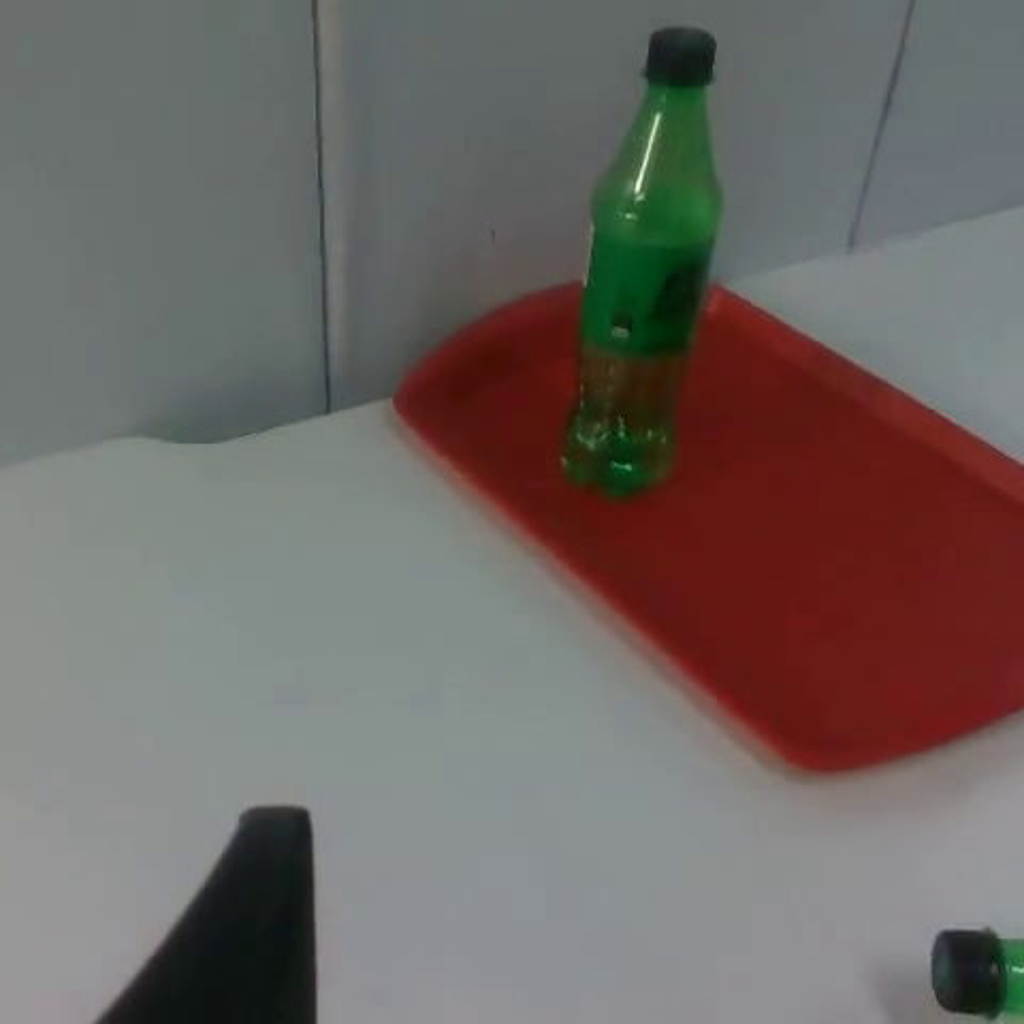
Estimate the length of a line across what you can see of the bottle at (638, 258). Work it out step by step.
Actual size ≈ 5.7 cm
Opposite edges: (592, 249), (710, 272)
Size in the image = √((710 - 592)² + (272 - 249)²) = 120 px
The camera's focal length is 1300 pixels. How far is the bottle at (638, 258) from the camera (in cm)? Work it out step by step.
Depth = focal length · actual size / size in the image = 1300 · 5.7 / 120 = 61.8 cm
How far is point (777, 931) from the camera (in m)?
0.516
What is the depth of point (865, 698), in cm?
60.4
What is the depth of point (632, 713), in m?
0.602
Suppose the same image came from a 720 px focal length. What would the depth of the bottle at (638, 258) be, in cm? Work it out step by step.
Depth = focal length · actual size / size in the image = 720 · 5.7 / 120 = 34.2 cm
